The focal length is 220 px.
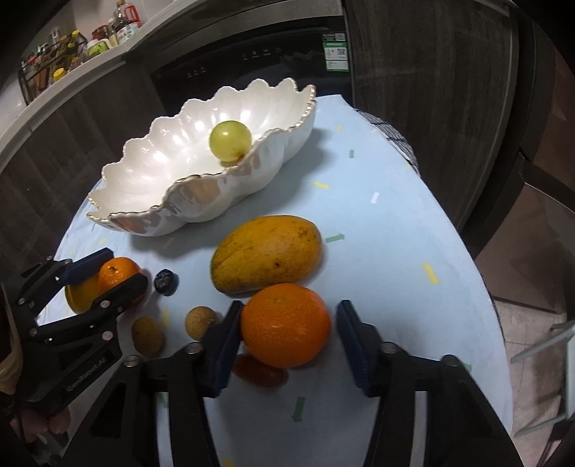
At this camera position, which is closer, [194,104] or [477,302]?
[477,302]

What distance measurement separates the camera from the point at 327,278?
5.55 inches

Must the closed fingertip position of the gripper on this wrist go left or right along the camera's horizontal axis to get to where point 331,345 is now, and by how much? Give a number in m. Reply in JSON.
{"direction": "right", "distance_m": 0.022}

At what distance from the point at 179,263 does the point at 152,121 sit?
69.0 cm

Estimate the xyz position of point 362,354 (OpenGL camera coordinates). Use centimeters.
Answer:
(2.7, -4.1, -7.5)

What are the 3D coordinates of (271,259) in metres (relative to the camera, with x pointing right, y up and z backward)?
(-0.011, -0.006, -0.122)

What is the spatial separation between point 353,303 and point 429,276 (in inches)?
2.18

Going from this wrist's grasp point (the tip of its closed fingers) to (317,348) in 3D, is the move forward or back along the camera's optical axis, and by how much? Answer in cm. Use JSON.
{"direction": "back", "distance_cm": 3.6}

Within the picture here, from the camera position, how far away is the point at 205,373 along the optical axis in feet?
0.22

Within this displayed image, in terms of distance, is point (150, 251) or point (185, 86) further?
point (185, 86)

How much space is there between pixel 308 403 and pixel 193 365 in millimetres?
70

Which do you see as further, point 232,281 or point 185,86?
point 185,86

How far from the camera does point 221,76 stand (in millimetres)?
407

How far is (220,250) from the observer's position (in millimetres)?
139

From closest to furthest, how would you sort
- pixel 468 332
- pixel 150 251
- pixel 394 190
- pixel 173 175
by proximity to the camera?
pixel 468 332, pixel 394 190, pixel 150 251, pixel 173 175

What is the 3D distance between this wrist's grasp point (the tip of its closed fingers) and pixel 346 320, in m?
0.04

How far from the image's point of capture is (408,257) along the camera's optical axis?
0.14 m

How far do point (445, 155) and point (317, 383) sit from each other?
0.50 m

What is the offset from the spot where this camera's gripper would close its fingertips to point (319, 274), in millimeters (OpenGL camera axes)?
(17, 19, -14)

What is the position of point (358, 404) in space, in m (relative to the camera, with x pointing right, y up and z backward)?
(0.036, -0.084, -0.093)

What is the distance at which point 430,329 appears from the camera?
0.11m

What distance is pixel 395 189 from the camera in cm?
17.2

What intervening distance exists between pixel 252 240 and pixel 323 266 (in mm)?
51

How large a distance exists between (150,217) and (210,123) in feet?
0.78

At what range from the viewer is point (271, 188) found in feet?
0.68

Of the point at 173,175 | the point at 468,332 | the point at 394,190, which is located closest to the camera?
the point at 468,332

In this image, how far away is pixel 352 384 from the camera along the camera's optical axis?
0.10 metres
